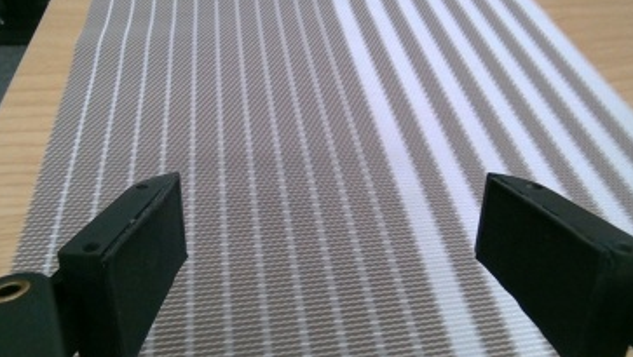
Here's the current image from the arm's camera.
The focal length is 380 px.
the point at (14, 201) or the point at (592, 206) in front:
point at (14, 201)
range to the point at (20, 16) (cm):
114.9
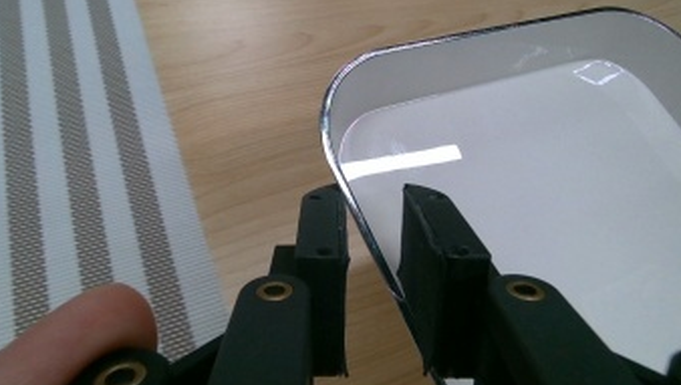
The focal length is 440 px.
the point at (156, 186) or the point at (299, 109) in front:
point at (156, 186)
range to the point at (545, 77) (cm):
17.5
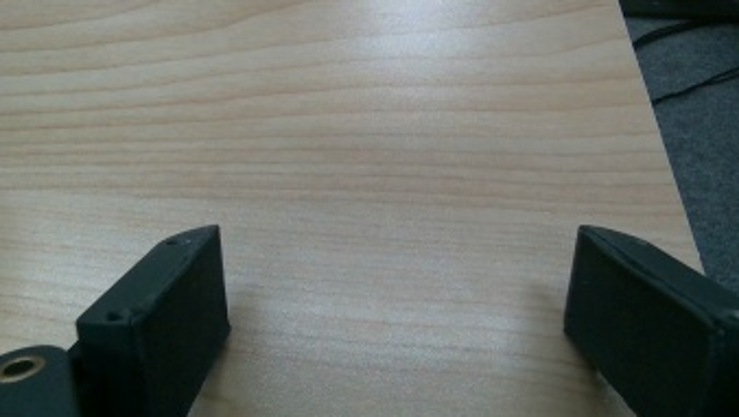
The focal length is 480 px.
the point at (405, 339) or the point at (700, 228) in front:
point at (405, 339)
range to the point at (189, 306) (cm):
7.2
